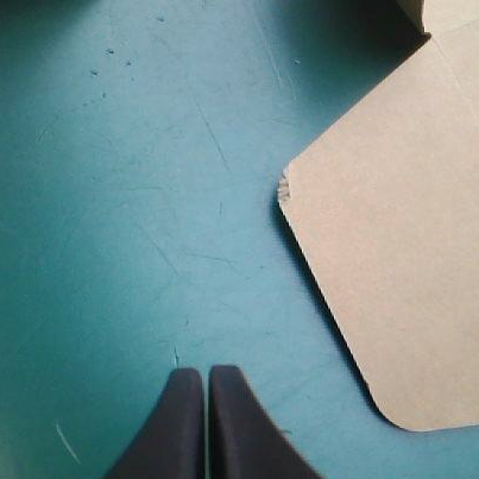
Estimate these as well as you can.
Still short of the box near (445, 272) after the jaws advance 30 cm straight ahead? no
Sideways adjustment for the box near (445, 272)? 4.3 in to the right
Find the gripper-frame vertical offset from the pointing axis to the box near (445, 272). 1.1 in down
